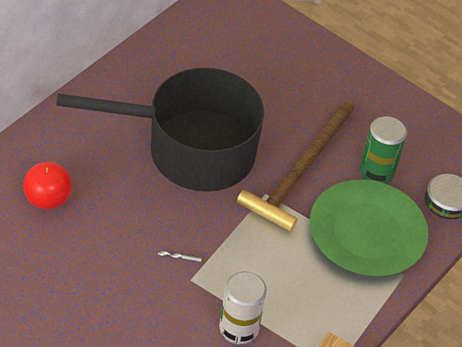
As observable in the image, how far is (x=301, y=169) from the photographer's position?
230.2 cm

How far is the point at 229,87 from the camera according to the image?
7.675 feet

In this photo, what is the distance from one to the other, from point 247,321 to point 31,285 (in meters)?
0.374

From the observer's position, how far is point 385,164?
2277 mm

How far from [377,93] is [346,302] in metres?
0.497

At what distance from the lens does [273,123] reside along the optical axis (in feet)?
7.873

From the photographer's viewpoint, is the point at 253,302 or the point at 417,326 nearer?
the point at 253,302

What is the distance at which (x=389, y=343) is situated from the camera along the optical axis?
2.923m

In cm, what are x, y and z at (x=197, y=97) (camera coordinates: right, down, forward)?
(-6.3, -14.2, 236.8)

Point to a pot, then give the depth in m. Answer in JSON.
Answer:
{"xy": [197, 123], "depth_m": 2.376}

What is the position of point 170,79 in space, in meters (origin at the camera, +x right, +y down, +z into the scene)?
(-0.109, -0.170, 2.294)

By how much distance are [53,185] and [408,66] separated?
1572 millimetres

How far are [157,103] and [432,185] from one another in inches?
20.35

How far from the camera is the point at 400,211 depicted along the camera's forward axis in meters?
2.280

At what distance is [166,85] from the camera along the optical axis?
7.530 ft

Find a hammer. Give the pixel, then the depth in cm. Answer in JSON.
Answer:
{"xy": [295, 173], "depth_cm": 229.3}

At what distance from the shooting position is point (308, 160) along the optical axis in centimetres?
231.8

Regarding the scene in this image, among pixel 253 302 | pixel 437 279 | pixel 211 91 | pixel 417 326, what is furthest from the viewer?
pixel 417 326

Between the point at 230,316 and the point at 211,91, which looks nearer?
the point at 230,316
